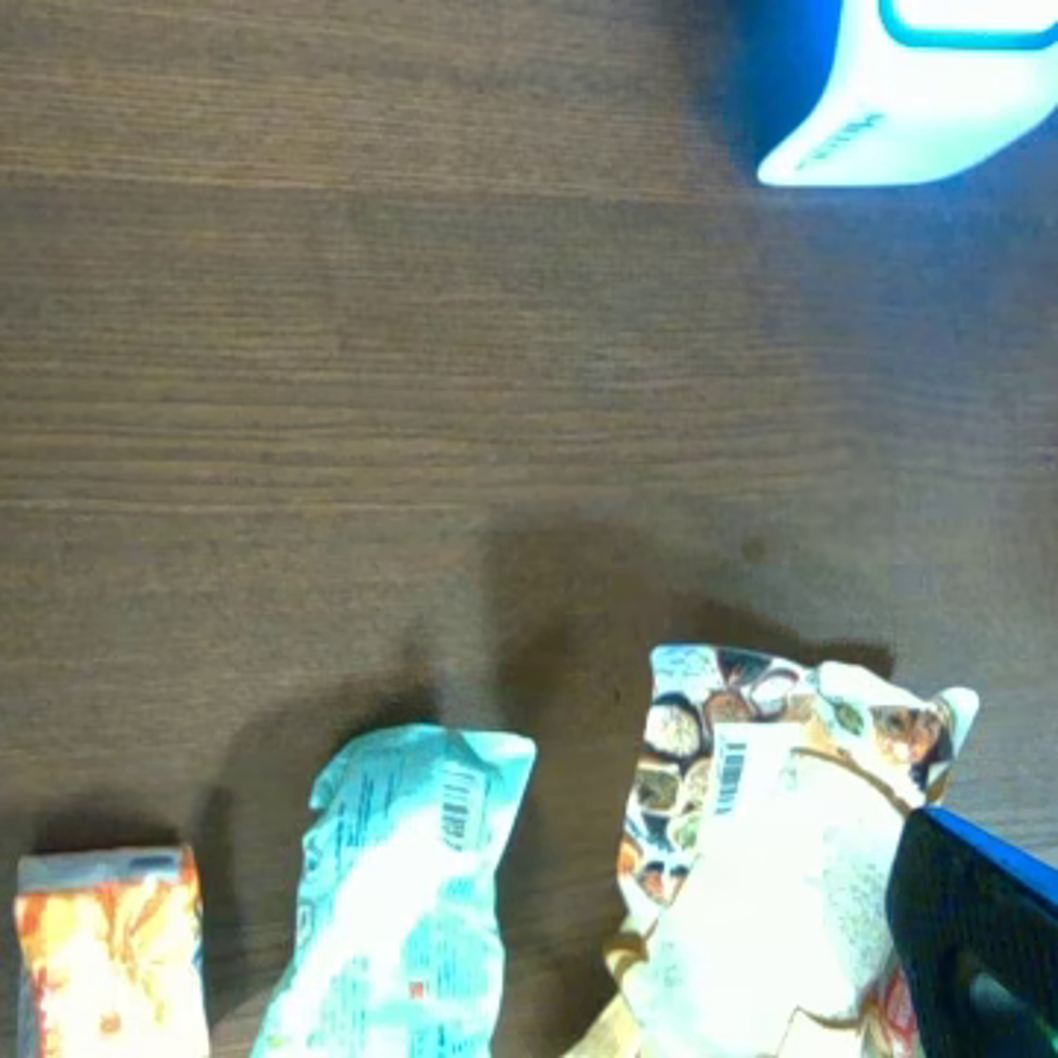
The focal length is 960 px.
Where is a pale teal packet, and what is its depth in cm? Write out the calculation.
Position in the image: (395, 974)
Edges: (300, 883), (495, 910)
Size in the image = sqrt((495 - 300)**2 + (910 - 883)**2) = 197 px
Actual size ~ 6.2 cm
Depth = focal length * actual size / size in the image = 960 * 6.2 / 197 = 30.2 cm
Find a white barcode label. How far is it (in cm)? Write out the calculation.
Position in the image: (465, 783)
Edges: (462, 765), (462, 850)
Size in the image = 850 - 765 = 85 px
Actual size ~ 2.6 cm
Depth = focal length * actual size / size in the image = 960 * 2.6 / 85 = 29.4 cm
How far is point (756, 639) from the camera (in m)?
0.352
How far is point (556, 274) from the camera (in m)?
0.328
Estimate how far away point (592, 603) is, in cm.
33.7
